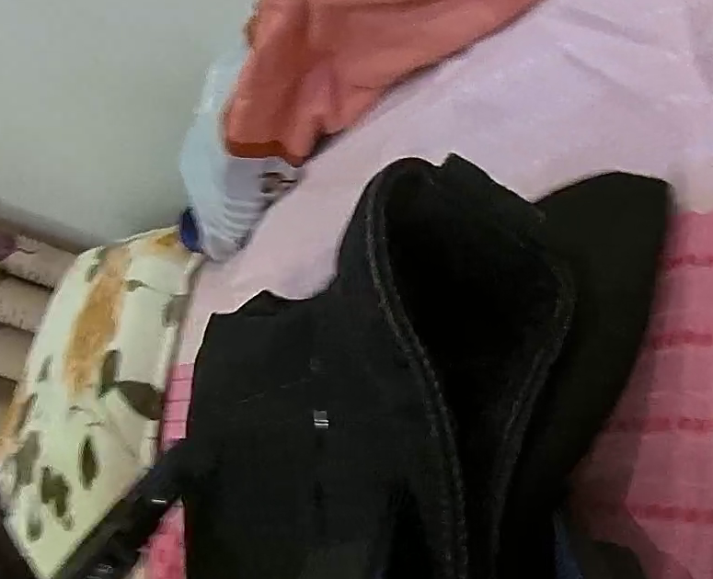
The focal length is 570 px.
- Tell me if point x=122, y=482 is beyond 10 inches from the camera.
- Yes.
- distance from point x=18, y=380 to point x=189, y=22?
- About 27.8 inches.
- What's the camera's distance to point x=25, y=275?
- About 36.5 inches.
- Point x=189, y=22 nearer to the lens than point x=658, y=60?
- No.
